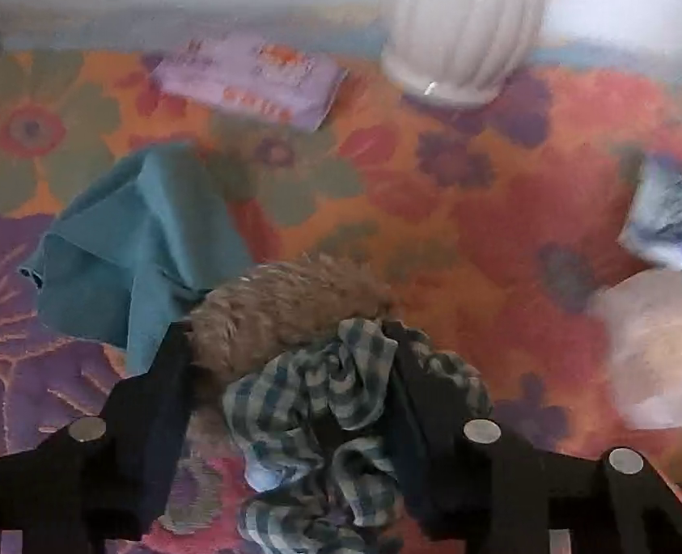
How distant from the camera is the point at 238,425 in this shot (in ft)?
0.322

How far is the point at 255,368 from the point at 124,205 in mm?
64

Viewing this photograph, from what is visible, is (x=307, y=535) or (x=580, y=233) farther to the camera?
(x=580, y=233)

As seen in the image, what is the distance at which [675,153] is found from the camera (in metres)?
0.273

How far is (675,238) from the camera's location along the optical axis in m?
0.169

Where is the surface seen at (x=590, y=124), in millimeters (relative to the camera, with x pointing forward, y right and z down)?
(265, 154, -86)

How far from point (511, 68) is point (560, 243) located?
97 millimetres

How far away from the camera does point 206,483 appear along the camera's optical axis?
0.387 ft

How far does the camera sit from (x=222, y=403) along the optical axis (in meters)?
0.102

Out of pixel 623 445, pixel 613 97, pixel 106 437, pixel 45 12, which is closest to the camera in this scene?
pixel 106 437

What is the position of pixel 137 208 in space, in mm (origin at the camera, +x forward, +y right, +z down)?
(133, -58, -19)

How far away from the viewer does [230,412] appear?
10.0cm

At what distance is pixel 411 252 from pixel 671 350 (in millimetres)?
99

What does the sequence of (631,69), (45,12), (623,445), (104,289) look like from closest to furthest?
(104,289) < (623,445) < (45,12) < (631,69)

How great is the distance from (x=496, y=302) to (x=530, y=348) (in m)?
0.021

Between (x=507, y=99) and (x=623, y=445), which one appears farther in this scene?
(x=507, y=99)

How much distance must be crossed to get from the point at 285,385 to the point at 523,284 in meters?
0.115

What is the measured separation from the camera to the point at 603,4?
0.344 meters

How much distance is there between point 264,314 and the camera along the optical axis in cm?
10.9

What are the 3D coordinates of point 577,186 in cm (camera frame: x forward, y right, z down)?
(22.5, 11.9, -4.1)

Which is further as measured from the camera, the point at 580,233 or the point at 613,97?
the point at 613,97

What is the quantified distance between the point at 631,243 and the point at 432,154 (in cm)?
9.7

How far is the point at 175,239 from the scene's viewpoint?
12.9cm
